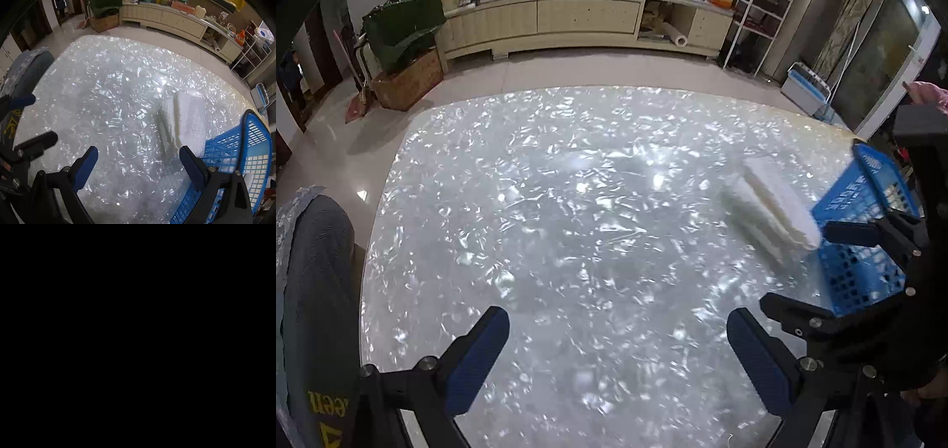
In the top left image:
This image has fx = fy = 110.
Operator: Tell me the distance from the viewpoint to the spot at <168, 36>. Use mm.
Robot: ~1006 millimetres
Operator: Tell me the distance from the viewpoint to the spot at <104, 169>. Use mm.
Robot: ~161 millimetres
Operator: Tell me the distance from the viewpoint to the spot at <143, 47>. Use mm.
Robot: ~264 millimetres
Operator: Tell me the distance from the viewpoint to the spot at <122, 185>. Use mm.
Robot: ~154 millimetres
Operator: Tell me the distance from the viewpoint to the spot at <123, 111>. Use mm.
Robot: ~197 millimetres
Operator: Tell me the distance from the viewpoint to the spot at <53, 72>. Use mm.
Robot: ~222 millimetres
